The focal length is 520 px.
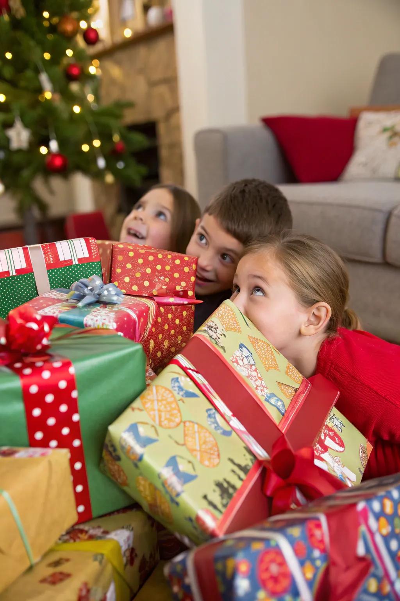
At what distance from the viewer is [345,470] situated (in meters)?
0.78

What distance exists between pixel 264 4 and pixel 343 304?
230 cm

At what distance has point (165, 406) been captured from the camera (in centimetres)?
64

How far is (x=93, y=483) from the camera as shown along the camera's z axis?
0.65 m

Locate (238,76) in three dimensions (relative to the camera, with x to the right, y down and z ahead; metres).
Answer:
(0.21, -1.21, 2.83)

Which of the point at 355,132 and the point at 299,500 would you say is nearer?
the point at 299,500

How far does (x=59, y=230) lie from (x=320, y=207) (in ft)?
7.80

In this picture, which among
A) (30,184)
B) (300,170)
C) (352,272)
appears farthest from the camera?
(30,184)

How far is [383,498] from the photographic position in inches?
23.1

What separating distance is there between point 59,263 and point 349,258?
1.08 meters

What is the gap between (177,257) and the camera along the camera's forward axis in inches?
39.8

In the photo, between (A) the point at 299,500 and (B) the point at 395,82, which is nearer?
(A) the point at 299,500

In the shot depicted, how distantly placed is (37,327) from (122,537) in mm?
269

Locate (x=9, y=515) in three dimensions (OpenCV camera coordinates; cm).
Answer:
(-19, 21, 52)

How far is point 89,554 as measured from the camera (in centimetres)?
59

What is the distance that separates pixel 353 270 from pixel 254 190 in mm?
614

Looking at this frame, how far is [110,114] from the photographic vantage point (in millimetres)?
2689

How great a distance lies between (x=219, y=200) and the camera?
1267 millimetres

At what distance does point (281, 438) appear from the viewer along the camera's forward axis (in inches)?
26.7

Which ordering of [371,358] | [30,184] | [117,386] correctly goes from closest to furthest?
1. [117,386]
2. [371,358]
3. [30,184]

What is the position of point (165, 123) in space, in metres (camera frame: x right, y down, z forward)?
(-0.22, -1.15, 3.39)

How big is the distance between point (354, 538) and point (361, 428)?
1.35 feet

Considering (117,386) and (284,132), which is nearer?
(117,386)
